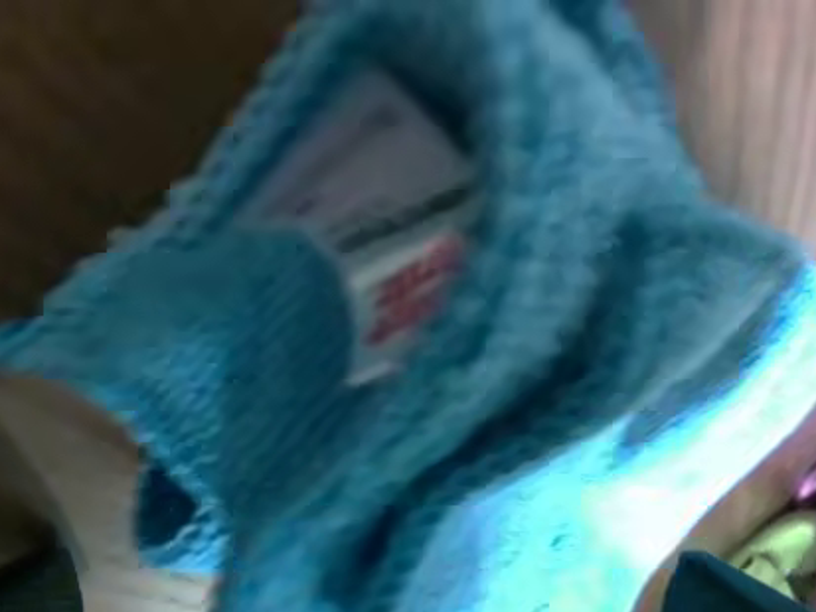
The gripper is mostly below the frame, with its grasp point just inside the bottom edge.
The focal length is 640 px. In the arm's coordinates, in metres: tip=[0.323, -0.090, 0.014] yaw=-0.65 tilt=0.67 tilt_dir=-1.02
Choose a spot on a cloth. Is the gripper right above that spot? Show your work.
Cloth: pixel (435, 514)
Going straight down, the gripper lands at: (359, 583)
Error right in the picture ~ 0.001 m
Error up in the picture ~ 0.030 m
Picture right, in the arm's axes = (cos(yaw), sin(yaw)) = (cos(-0.65), sin(-0.65)) = (0.796, -0.605)
Picture up, in the arm's axes = (-sin(yaw), cos(yaw)) = (0.605, 0.796)
Move = error right * picture right + error up * picture up = 0.001 * (0.796, -0.605) + 0.030 * (0.605, 0.796) = (0.019, 0.023) m
Target = tip + move = (0.323, -0.090) + (0.019, 0.023) = (0.342, -0.067) m
Distance to move = sqrt(0.019**2 + 0.023**2) = 0.030 m
Lined up (within 0.02 m)? 0.030 >= 0.02, so no
